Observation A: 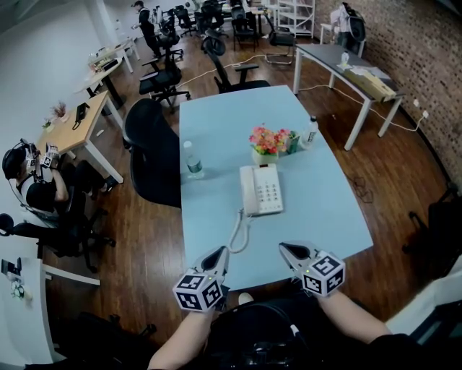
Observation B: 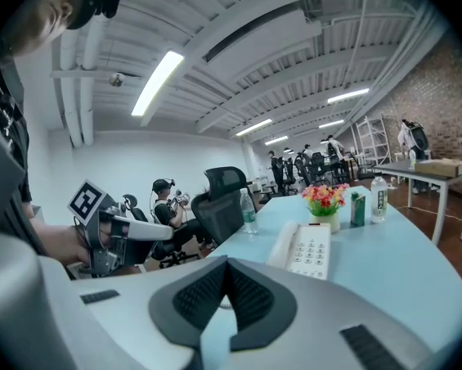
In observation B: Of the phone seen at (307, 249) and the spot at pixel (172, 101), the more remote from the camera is the spot at pixel (172, 101).
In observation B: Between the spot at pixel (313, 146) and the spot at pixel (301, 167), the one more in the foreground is the spot at pixel (301, 167).
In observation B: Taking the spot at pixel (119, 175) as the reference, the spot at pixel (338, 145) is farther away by 1.06 m.
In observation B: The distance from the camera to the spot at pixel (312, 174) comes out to 3.86 m.
